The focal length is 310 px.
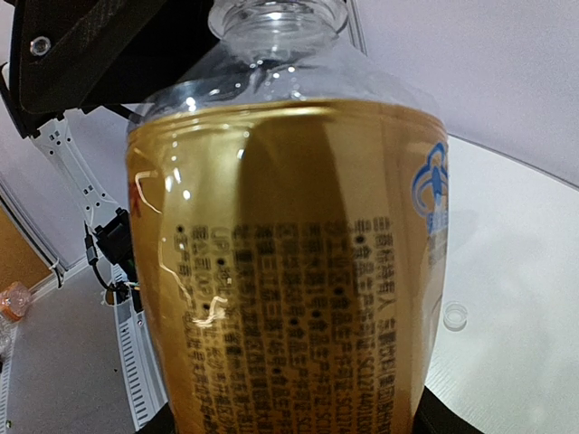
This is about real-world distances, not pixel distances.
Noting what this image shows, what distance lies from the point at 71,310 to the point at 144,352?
28.9 cm

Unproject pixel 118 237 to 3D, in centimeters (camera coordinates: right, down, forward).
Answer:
(-27.2, 3.3, 46.8)

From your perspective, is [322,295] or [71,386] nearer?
[322,295]

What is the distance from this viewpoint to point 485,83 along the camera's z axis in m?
0.53

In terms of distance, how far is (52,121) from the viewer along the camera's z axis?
1.190ft

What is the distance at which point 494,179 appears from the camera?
494 millimetres

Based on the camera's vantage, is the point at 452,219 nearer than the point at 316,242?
No

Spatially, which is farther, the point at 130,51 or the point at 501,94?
the point at 501,94

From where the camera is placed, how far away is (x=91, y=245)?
46.7 centimetres

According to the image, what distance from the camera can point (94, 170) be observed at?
2.136 ft

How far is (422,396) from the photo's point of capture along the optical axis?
64 mm

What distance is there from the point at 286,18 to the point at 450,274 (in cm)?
42.3

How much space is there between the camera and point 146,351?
1.439 feet

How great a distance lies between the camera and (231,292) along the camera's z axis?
0.05 meters

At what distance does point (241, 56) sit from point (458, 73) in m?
0.71

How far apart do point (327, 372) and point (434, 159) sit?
0.159ft

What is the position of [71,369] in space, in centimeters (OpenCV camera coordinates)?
(-39.3, 28.3, 44.2)
